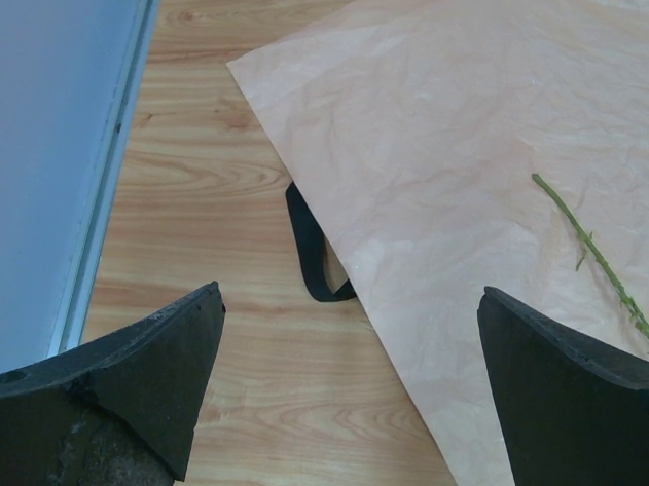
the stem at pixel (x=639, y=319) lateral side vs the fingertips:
right
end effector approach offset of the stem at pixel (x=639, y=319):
9.1 centimetres
